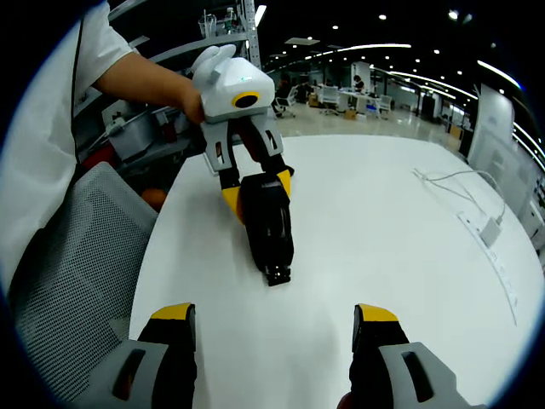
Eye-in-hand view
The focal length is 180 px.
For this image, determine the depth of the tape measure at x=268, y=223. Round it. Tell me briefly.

The tape measure at x=268, y=223 is at a depth of 17 cm.

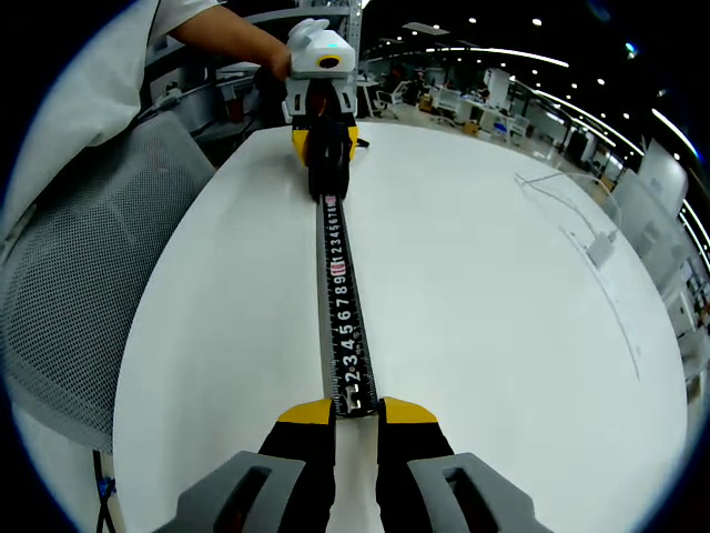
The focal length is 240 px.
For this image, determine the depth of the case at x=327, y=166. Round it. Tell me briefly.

The case at x=327, y=166 is at a depth of 22 cm.

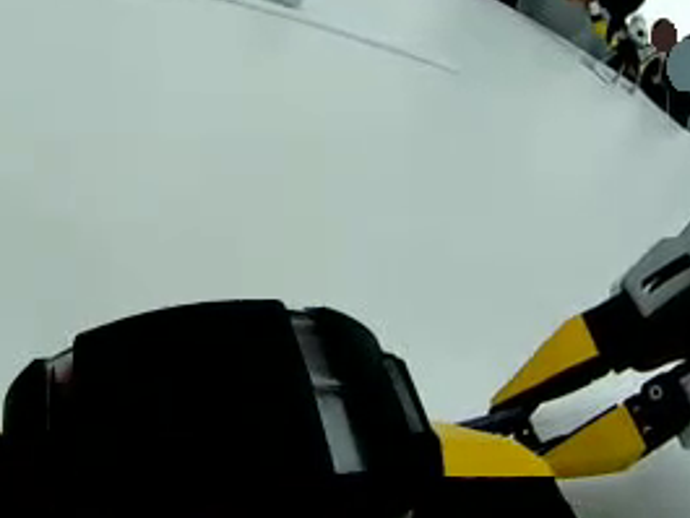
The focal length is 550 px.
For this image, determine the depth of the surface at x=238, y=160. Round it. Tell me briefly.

The surface at x=238, y=160 is at a depth of 27 cm.

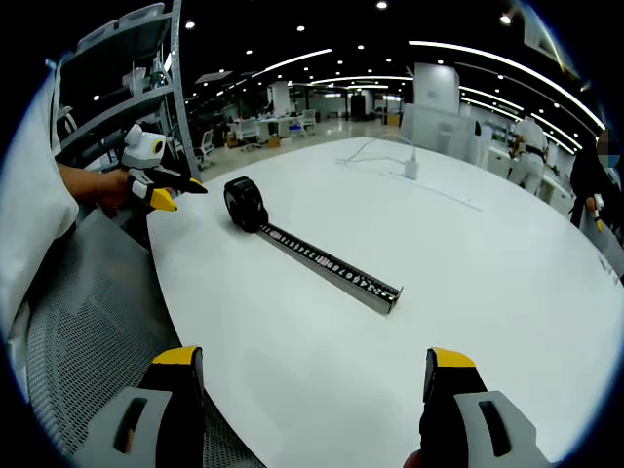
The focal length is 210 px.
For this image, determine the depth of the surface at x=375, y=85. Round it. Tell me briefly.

The surface at x=375, y=85 is at a depth of 411 cm.

